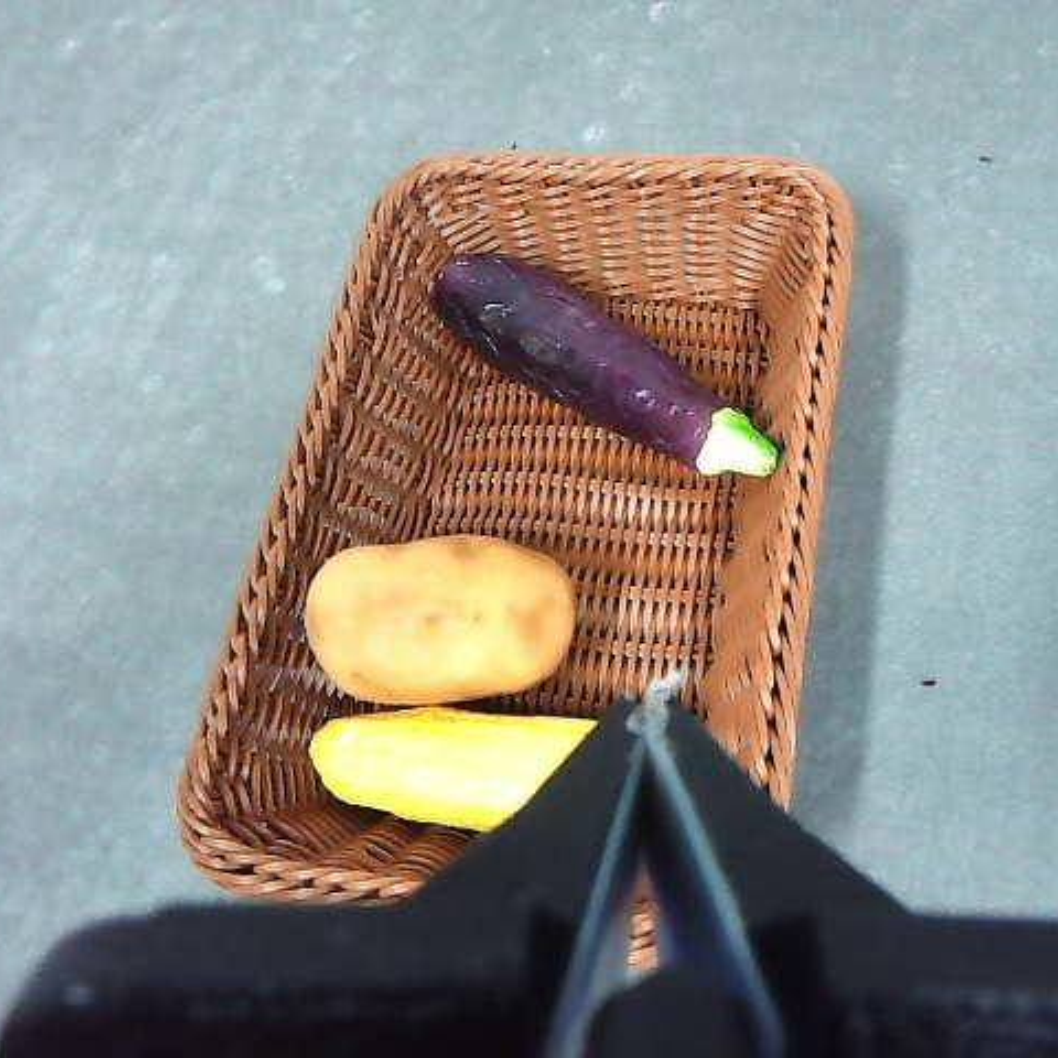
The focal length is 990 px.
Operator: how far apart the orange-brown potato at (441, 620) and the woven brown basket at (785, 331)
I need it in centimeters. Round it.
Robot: 17
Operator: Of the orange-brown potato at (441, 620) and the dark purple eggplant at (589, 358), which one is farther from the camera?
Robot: dark purple eggplant
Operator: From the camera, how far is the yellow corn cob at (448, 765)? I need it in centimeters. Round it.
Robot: 32
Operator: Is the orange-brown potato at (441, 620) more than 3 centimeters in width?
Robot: yep
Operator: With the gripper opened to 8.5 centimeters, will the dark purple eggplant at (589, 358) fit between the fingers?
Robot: yep
